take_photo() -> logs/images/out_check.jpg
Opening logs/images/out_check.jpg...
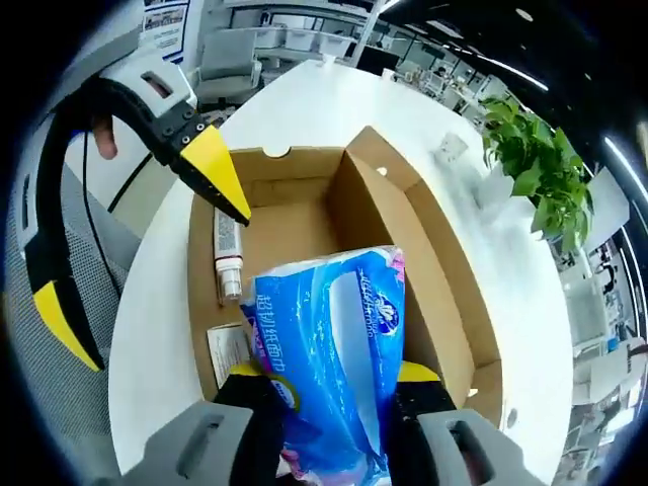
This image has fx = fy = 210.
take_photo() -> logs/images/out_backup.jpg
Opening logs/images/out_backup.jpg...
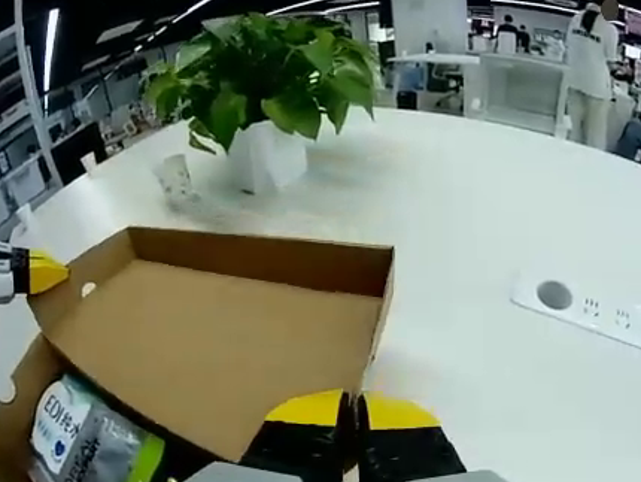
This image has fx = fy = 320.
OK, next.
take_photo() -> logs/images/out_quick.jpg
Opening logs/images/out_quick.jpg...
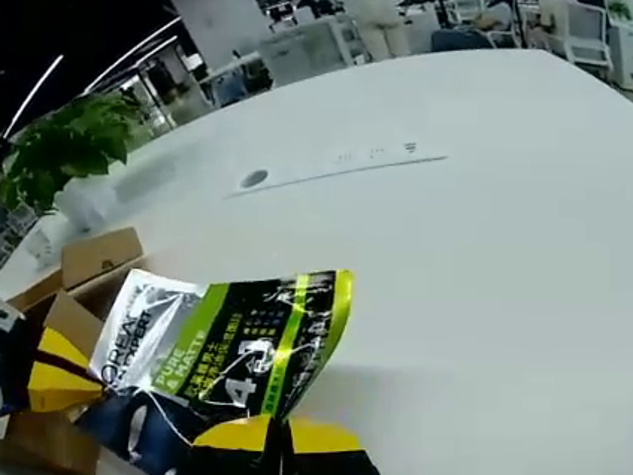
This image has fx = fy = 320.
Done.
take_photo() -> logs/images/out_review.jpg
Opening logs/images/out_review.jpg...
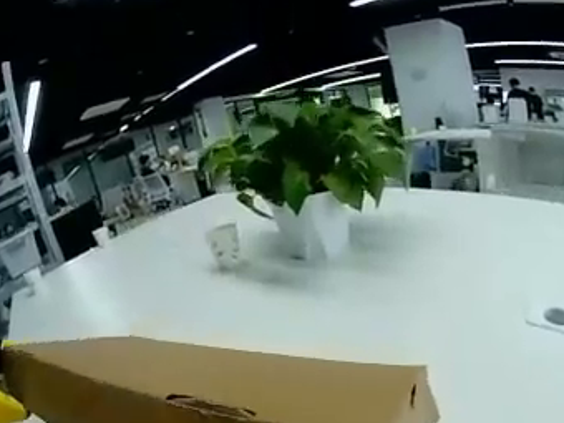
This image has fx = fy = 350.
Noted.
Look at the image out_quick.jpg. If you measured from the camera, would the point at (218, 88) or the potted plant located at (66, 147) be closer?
The potted plant located at (66, 147) is in front.
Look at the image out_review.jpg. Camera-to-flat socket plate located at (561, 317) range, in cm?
Maybe 32.8 cm.
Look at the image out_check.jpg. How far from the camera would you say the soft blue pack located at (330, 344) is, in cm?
About 7.4 cm.
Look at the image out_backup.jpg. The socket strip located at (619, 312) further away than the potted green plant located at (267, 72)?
No.
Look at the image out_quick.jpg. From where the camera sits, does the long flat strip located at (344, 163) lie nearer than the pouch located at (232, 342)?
No.
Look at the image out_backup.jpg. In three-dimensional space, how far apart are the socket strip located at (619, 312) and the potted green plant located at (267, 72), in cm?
Just about 52.4 cm.
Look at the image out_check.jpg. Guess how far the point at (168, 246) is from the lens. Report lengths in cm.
I'd say 19.7 cm.
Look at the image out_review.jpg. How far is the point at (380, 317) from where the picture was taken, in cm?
Depth: 43.1 cm.
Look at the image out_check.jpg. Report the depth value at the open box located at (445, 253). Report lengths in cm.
27.5 cm from the camera.
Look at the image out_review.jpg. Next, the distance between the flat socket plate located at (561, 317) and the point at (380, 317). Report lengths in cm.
Roughly 25.1 cm in a straight line.
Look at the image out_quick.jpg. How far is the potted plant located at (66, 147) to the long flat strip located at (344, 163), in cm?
Around 56.0 cm, point to point.
